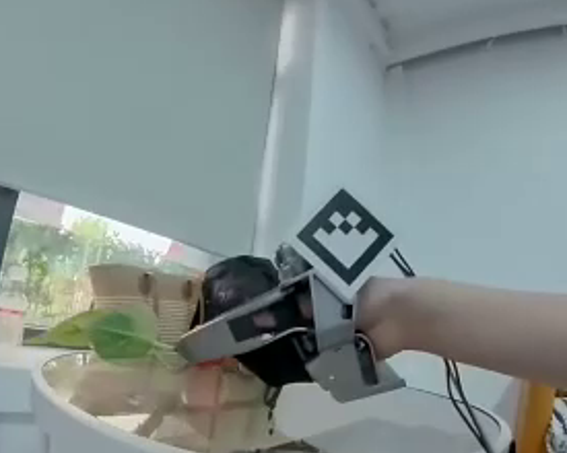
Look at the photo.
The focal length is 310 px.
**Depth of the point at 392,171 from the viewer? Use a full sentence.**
The point at 392,171 has a depth from the camera of 226.3 cm.

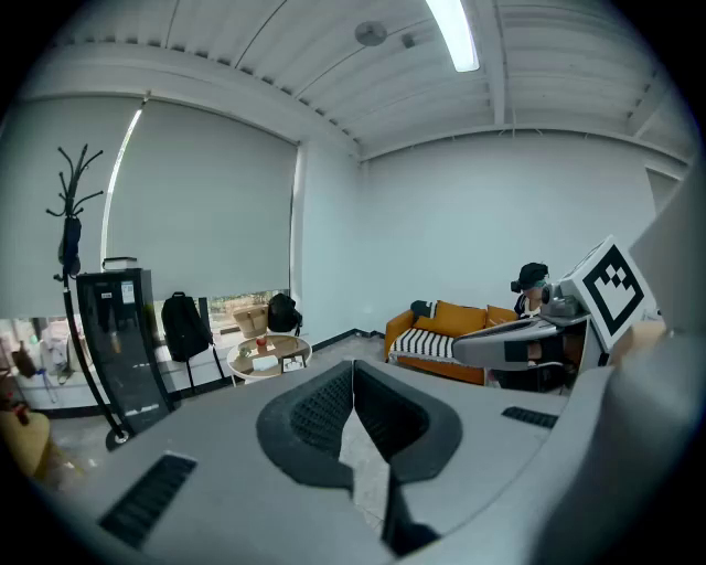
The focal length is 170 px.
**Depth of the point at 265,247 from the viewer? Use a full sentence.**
The point at 265,247 has a depth from the camera of 162.0 cm.

